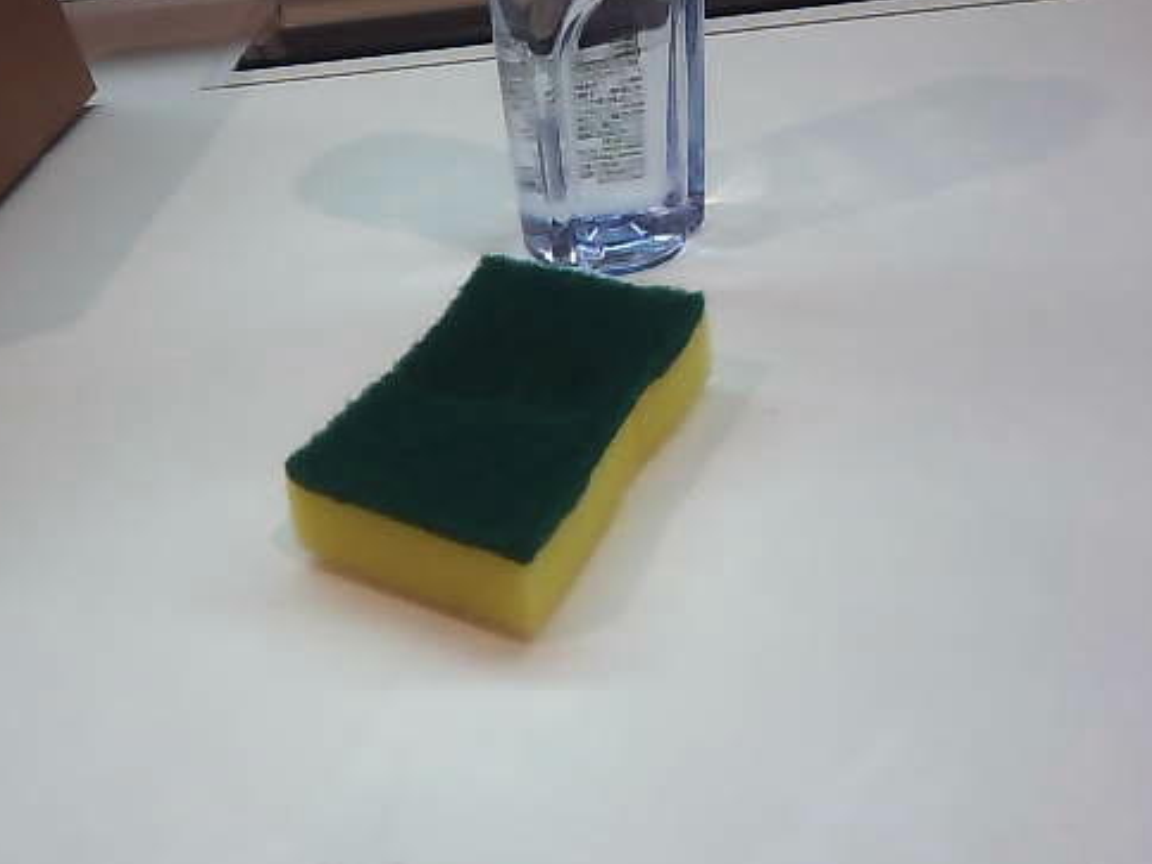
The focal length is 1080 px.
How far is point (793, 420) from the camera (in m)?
0.289
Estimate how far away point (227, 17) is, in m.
0.601
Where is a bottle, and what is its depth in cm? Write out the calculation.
Location: (593, 86)
Edge pixels: (502, 93), (704, 89)
Apparent size = √((704 − 502)² + (93 − 89)²) = 202 px
True size ≈ 6.1 cm
Depth = focal length × true size ÷ apparent size = 1080 × 6.1 ÷ 202 = 32.6 cm
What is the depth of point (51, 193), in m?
0.469
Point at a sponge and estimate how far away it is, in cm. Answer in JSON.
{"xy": [503, 434], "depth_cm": 25.9}
